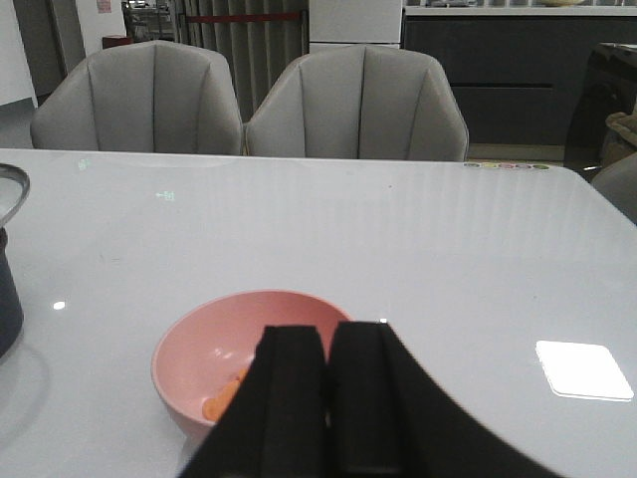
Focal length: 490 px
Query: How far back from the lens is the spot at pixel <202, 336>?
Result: About 37.6 centimeters from the camera.
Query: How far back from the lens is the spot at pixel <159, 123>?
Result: About 119.7 centimeters from the camera.
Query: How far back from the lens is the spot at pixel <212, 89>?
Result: About 112.1 centimeters from the camera.
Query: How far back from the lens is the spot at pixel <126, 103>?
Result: About 117.6 centimeters from the camera.
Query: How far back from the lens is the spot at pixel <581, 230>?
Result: About 62.1 centimeters from the camera.
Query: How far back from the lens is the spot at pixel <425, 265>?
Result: About 53.7 centimeters from the camera.
